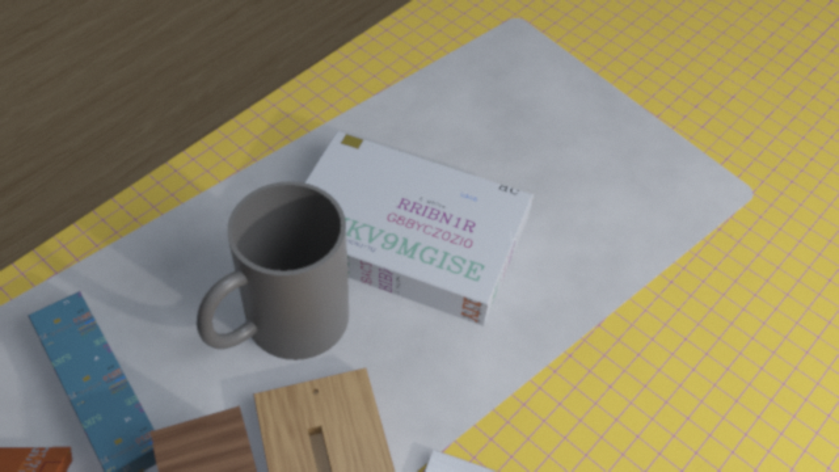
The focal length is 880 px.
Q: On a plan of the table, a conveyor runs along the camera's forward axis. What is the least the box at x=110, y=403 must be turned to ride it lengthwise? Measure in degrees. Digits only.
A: 38
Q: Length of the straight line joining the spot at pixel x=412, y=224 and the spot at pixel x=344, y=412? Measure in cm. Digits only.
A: 14.7
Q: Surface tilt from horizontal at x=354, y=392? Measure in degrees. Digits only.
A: 0
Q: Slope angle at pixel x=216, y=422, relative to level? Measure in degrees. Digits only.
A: 0
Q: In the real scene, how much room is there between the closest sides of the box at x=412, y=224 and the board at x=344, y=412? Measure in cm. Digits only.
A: 6.8
